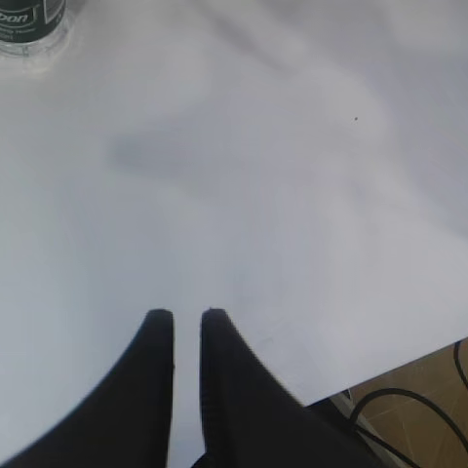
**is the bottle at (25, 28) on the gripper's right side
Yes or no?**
No

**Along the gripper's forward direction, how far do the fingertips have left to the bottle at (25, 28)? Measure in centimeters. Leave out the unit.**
19.4

